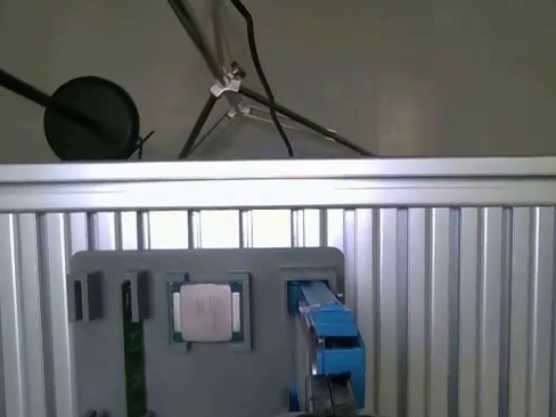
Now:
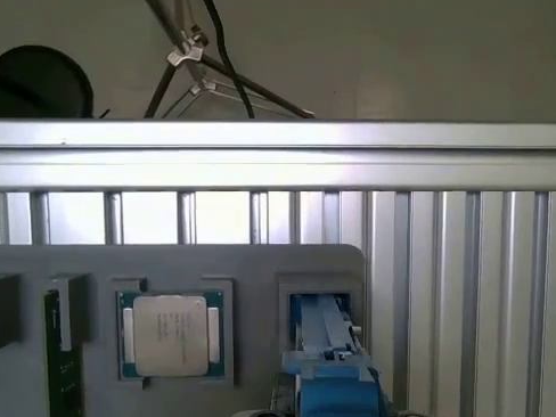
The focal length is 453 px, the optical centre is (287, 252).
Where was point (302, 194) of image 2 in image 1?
[323, 213]
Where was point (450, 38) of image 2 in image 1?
[468, 58]
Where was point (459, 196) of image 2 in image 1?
[445, 213]
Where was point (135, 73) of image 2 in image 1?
[177, 99]
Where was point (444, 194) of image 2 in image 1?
[433, 210]
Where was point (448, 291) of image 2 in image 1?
[437, 287]
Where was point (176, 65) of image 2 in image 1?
[217, 96]
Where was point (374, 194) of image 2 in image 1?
[378, 212]
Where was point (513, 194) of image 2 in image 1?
[488, 211]
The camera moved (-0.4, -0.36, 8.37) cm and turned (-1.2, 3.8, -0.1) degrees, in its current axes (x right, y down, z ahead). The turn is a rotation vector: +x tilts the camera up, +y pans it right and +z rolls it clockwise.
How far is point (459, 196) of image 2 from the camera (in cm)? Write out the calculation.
Same point in image 1: (445, 213)
Lens distortion: small
With the camera's turn undone = (445, 213) rotated by (1.2, -3.8, 0.1) degrees = (412, 205)
Shift in x = 412 - 459 = -47 px
Pixels from centre = 412 - 287 = 125 px
Depth = (focal length * move right - pixels from centre * move ahead) / shift = (453 * (-0.4) - 125 * 8.37) / (-47) = (-181.2 - 1046.25) / (-47) = -1227.45 / (-47) = 26.1 cm
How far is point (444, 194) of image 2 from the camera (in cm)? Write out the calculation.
Same point in image 1: (433, 210)
Lens distortion: small
With the camera's turn undone = (433, 210) rotated by (1.2, -3.8, 0.1) degrees = (401, 202)
Shift in x = 401 - 444 = -43 px
Pixels from centre = 401 - 287 = 114 px
Depth = (focal length * move right - pixels from centre * move ahead) / shift = (453 * (-0.4) - 114 * 8.37) / (-43) = (-181.2 - 954.18) / (-43) = -1135.38 / (-43) = 26.4 cm
